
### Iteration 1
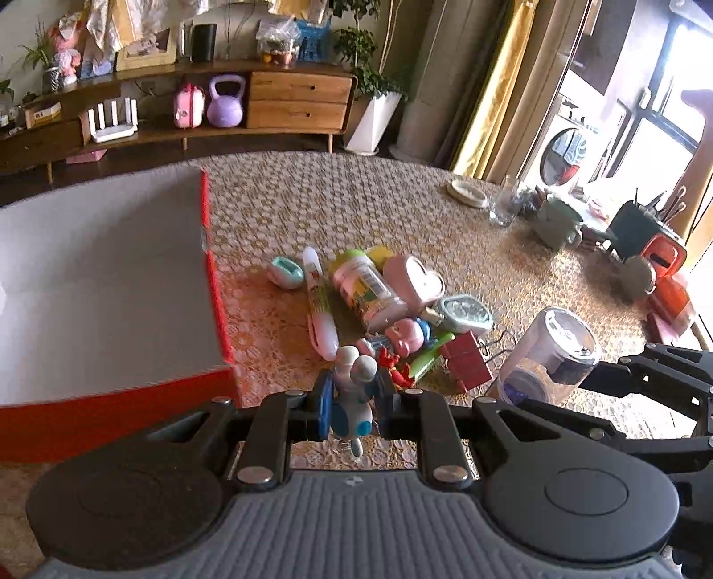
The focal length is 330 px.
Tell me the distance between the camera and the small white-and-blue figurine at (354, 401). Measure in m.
0.134

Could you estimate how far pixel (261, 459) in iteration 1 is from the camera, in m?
0.065

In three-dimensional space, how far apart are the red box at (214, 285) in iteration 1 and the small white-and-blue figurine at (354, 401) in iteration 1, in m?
0.103


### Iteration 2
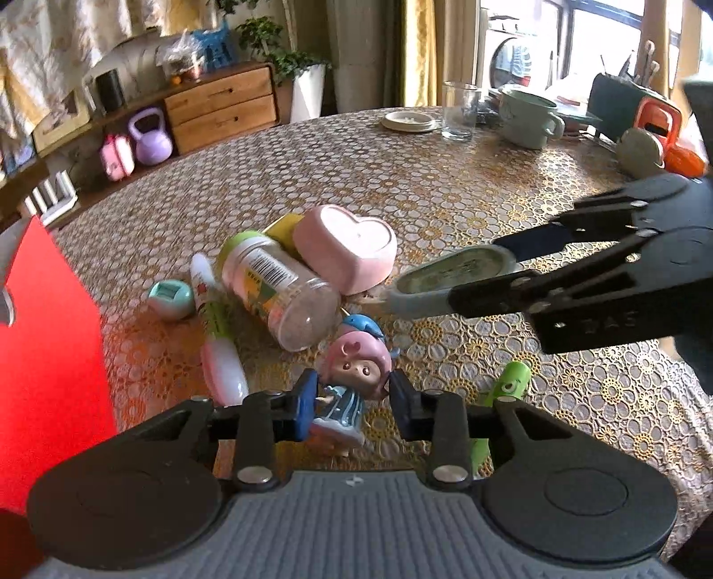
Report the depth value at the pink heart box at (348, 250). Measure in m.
0.201

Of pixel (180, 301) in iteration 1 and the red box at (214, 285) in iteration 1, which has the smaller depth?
red box at (214, 285) in iteration 1

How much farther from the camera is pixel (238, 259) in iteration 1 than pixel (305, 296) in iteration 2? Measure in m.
0.170

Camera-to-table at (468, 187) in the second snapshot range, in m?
0.321

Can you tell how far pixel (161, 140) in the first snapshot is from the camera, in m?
1.265

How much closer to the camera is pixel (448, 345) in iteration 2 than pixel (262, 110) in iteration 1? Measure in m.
1.162

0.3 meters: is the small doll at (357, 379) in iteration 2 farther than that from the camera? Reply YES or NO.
NO

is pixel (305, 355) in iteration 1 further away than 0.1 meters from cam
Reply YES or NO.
YES

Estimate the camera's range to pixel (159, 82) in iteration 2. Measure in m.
1.222

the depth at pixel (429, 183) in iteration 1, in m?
0.586

